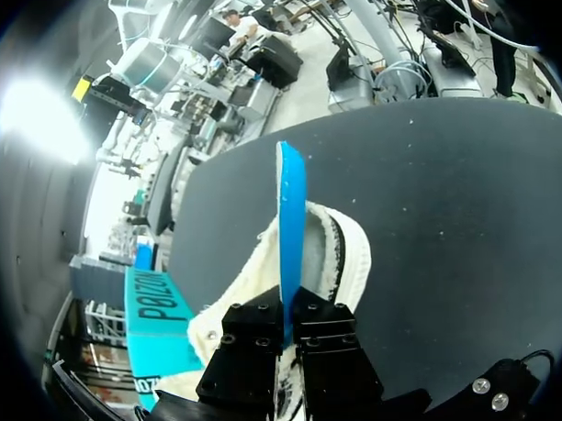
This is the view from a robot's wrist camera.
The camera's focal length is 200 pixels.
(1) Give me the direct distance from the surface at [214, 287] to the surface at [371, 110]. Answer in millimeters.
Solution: Roughly 358 mm.
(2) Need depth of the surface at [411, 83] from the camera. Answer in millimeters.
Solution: Roughly 609 mm.
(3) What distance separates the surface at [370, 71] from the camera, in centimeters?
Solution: Roughly 77.8 cm.
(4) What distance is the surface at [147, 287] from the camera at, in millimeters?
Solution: Roughly 389 mm.
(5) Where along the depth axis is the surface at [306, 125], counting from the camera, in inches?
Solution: Roughly 10.2 in.
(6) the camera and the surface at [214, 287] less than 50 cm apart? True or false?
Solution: True.
